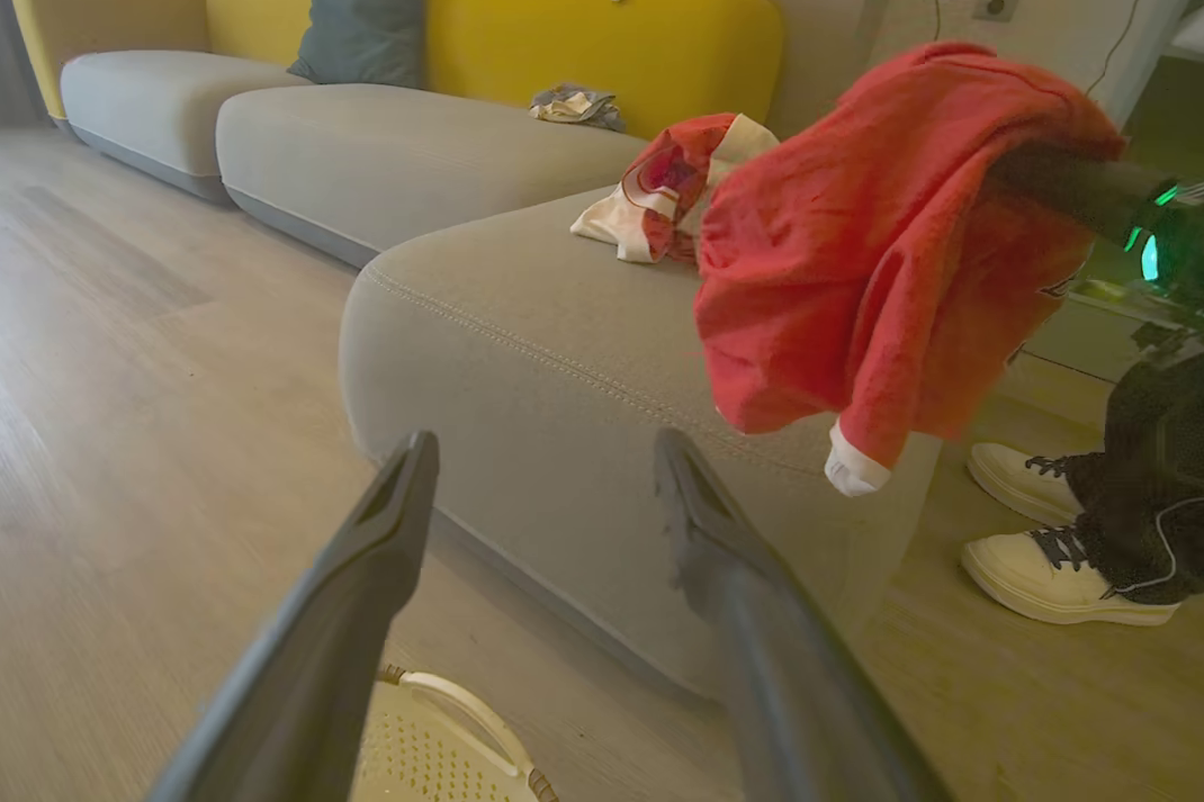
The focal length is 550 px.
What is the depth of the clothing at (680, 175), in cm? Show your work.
Physical size ~ 15.1 cm
Opposite edges: (620, 259), (726, 114)
Apparent size = sqrt((726 - 620)**2 + (259 - 114)**2) = 180 px
Depth = focal length * physical size / apparent size = 550 * 15.1 / 180 = 46.1 cm
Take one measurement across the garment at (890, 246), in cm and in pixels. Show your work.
Physical size ~ 12.3 cm
Opposite edges: (770, 151), (1018, 346)
Apparent size = sqrt((1018 - 770)**2 + (346 - 151)**2) = 315 px
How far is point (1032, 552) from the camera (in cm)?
69.1
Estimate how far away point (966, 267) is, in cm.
19.8
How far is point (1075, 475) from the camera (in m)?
0.767
